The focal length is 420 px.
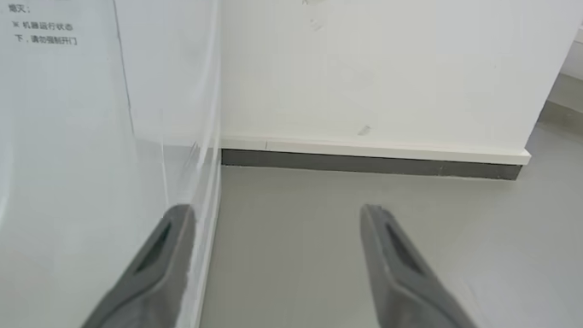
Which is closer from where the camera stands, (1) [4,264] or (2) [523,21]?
(1) [4,264]

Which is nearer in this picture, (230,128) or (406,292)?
(406,292)

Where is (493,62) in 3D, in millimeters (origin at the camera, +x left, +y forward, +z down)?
(-393, 849, -196)

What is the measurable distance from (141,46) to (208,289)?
0.514 m

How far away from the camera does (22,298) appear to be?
0.312m

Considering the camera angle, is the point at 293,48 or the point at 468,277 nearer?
the point at 468,277

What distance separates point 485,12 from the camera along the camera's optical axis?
31.54 inches

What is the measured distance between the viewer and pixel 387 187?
3.089ft

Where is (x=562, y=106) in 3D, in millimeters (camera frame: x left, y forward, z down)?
(-777, 1243, -164)

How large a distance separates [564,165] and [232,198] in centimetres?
82.8

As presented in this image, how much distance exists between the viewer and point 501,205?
2.979 ft

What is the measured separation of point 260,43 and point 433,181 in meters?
0.490

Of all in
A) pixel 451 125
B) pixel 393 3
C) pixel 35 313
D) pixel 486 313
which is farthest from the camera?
pixel 451 125

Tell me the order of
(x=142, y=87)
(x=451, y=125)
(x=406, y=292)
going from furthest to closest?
1. (x=451, y=125)
2. (x=142, y=87)
3. (x=406, y=292)

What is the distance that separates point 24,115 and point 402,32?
722 mm

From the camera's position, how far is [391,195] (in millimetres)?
912

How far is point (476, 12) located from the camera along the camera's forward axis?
2.626 feet

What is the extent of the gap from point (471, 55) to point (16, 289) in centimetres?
83.1

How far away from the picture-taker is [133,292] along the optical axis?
0.081 metres

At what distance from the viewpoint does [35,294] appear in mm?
310

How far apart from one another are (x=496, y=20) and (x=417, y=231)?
41.6cm

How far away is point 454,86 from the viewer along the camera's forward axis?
87.4 centimetres

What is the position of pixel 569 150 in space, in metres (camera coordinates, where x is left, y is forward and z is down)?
(-0.730, 1.132, -0.034)
